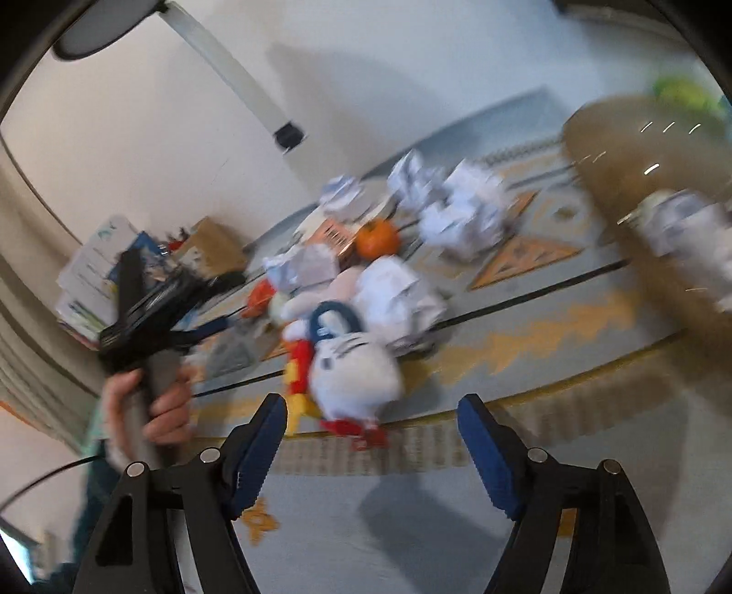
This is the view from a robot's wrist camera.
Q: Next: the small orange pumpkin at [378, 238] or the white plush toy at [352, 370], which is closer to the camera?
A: Looking at the small orange pumpkin at [378, 238] and the white plush toy at [352, 370], what sits nearer the lens is the white plush toy.
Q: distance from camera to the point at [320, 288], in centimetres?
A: Looking through the camera, the point at [320, 288] is about 21.9 centimetres away.
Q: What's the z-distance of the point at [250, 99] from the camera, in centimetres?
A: The estimated depth of the point at [250, 99] from the camera is 23.0 centimetres.
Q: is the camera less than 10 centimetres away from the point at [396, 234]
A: no
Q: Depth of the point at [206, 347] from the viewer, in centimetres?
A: The point at [206, 347] sits 36.1 centimetres from the camera.
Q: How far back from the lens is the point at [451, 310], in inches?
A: From where the picture was taken, the point at [451, 310] is about 6.9 inches away.
